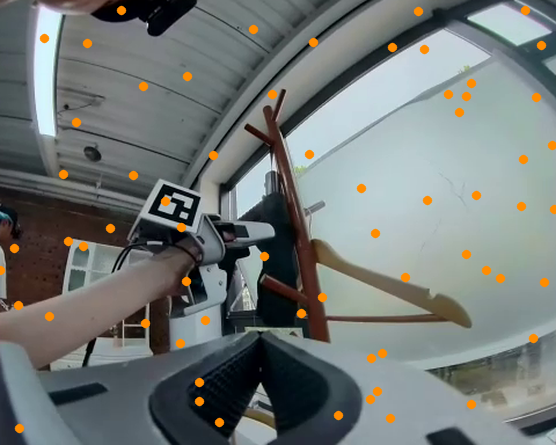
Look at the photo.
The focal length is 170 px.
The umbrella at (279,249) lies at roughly thirty centimetres from the camera.
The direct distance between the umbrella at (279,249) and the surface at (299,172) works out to one hundred five centimetres.
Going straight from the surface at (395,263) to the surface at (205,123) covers one hundred eighty-nine centimetres.
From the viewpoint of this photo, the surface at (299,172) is one hundred twenty-six centimetres away.
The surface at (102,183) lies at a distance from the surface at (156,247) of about two hundred eighty-one centimetres.
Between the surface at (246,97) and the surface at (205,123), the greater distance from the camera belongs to the surface at (205,123).
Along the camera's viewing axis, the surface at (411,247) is sixty-six centimetres out.
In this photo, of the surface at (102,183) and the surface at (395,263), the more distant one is the surface at (102,183).
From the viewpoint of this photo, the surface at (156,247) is seventeen centimetres away.
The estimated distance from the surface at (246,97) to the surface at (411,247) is one hundred forty-nine centimetres.
